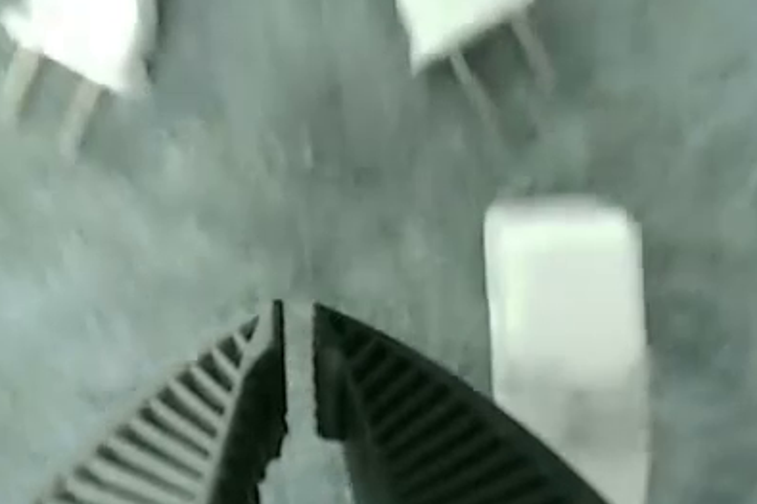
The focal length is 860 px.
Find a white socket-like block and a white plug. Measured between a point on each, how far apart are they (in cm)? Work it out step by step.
White socket-like block: at (562, 257), depth: about 14.3 cm
White plug: at (85, 14), depth: about 15.2 cm
Difference across the image: about 9.2 cm
Depth difference = 15.2 - 14.3 = 0.9 cm
Distance = sqrt(difference across the image^2 + depth difference^2) = sqrt(9.2^2 + 0.9^2) = 9.2 cm
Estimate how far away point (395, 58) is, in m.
0.161
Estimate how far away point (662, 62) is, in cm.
16.1
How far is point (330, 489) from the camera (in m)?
0.160
